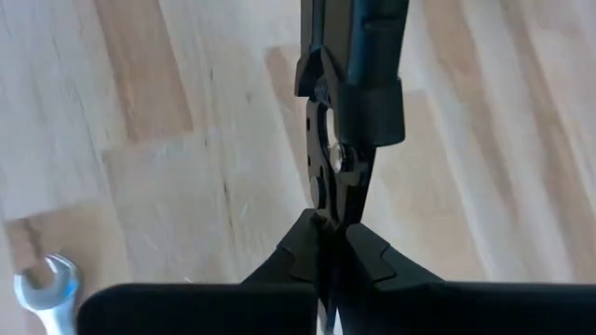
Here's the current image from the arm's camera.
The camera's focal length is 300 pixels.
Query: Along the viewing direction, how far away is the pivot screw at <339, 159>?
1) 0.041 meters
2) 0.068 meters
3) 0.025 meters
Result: 2
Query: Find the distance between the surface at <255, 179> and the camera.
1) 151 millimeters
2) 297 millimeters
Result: 1
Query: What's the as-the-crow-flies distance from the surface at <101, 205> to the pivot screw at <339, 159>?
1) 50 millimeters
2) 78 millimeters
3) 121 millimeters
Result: 3
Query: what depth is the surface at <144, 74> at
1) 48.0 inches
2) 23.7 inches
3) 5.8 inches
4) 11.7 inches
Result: 3
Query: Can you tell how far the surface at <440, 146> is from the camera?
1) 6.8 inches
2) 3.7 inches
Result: 1
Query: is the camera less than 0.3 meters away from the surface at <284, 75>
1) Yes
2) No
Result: 1
